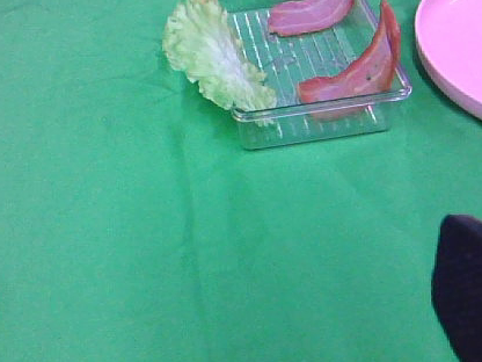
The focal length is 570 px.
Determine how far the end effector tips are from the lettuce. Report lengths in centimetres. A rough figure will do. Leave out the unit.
33
